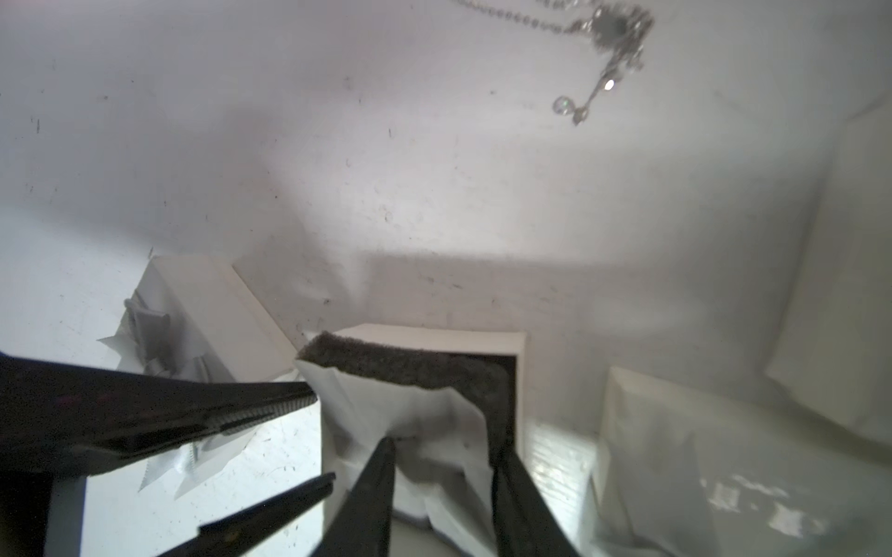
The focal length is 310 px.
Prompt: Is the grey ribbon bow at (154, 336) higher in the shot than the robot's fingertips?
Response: yes

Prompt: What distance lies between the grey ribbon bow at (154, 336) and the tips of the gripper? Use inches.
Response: 5.1

